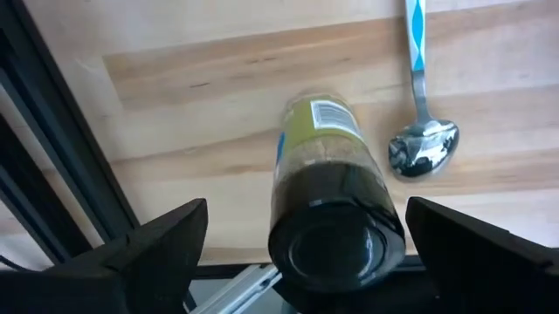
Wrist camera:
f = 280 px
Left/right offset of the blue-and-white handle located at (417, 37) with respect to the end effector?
Approximately 61 millimetres right.

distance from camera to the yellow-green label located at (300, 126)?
Roughly 134 millimetres.

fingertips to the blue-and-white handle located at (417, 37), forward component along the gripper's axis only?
About 66 millimetres, forward only.

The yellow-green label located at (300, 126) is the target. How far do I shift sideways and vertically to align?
I'd say 1 millimetre left and 24 millimetres up.

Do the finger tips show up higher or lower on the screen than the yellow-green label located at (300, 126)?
The finger tips are lower in the shot.

